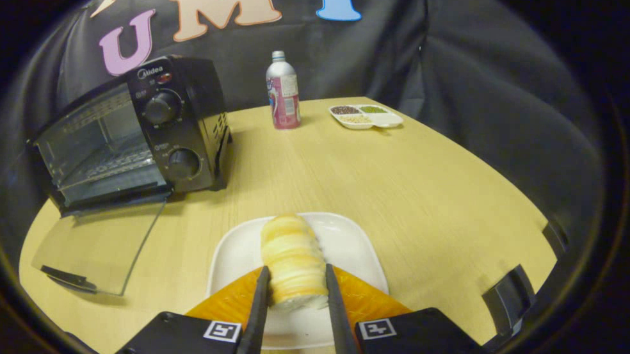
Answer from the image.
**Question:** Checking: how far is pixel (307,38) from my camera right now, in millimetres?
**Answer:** 521 millimetres

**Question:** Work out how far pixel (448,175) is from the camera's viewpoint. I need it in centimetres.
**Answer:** 28.5 centimetres

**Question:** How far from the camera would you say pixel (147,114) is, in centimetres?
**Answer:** 15.2 centimetres

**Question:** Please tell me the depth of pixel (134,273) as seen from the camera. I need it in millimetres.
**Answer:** 132 millimetres

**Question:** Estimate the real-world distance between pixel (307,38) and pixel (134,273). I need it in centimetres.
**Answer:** 74.8 centimetres

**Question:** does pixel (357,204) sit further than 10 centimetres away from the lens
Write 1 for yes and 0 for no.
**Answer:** 1

